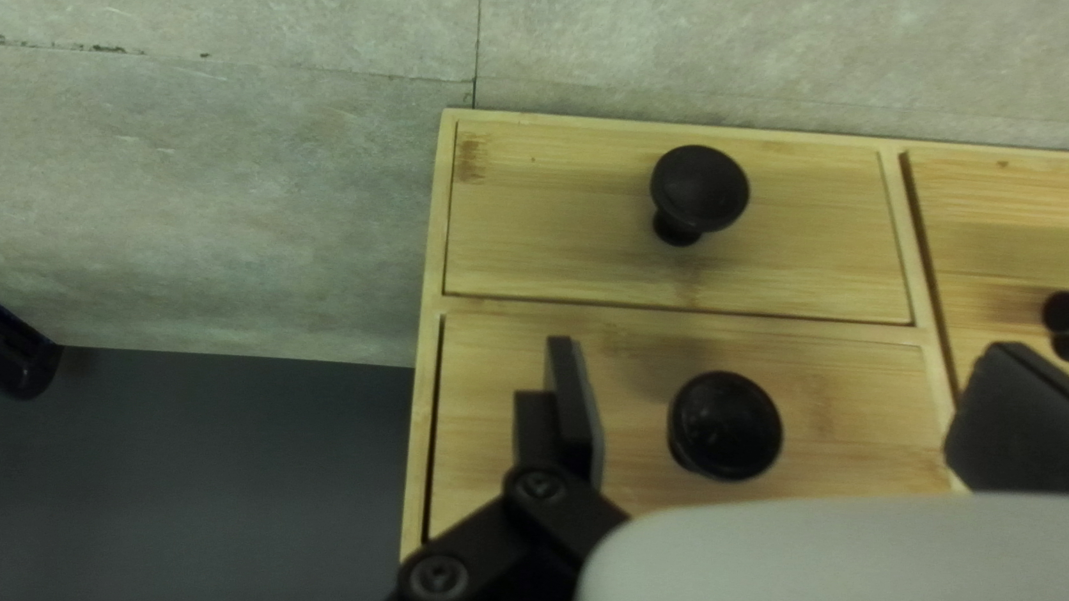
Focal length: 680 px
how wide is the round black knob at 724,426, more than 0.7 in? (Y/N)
Y
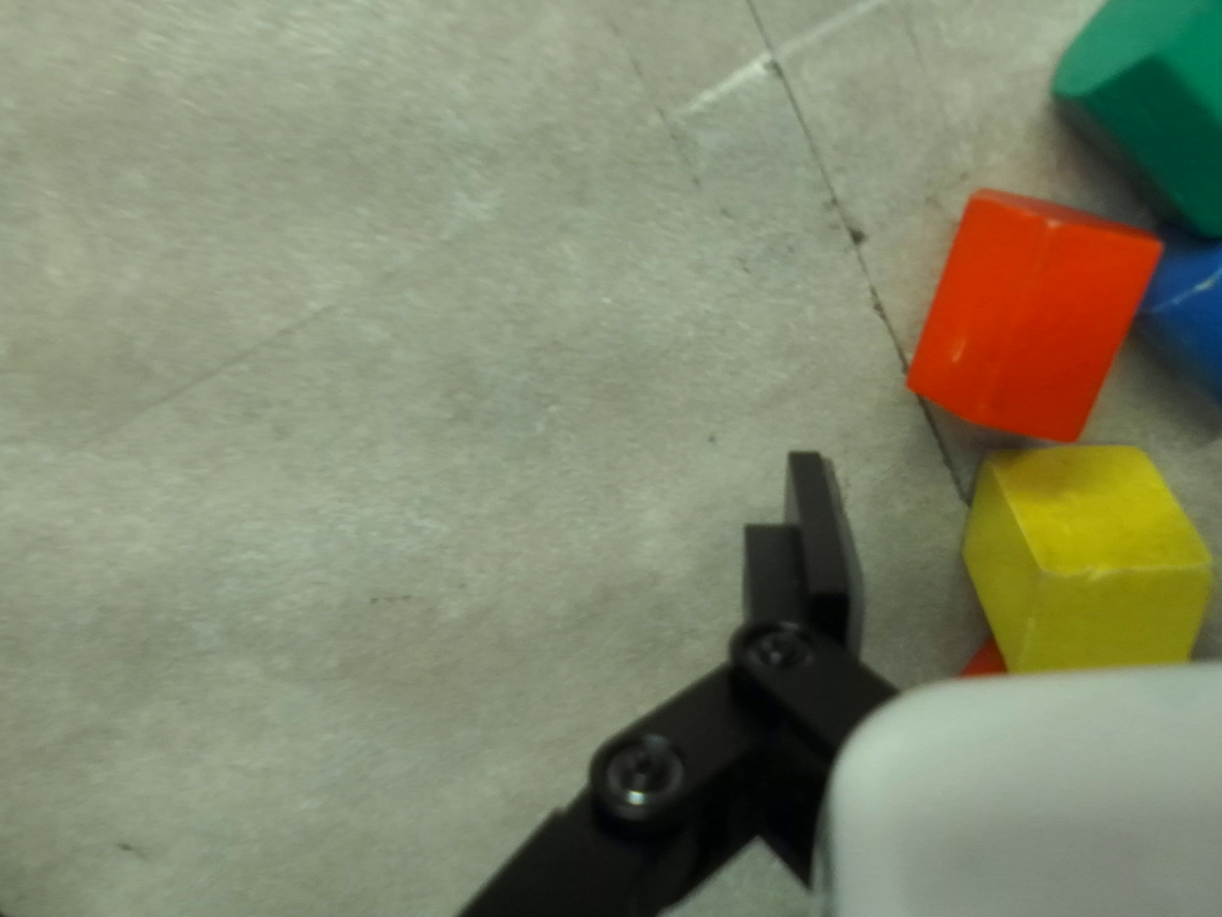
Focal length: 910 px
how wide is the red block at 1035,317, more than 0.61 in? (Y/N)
Y
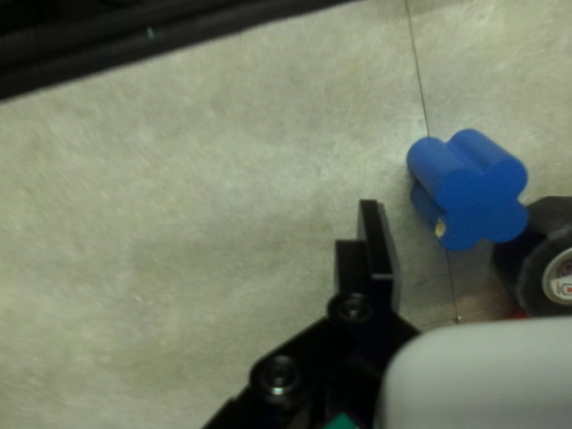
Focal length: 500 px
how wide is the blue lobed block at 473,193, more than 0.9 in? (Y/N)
Y
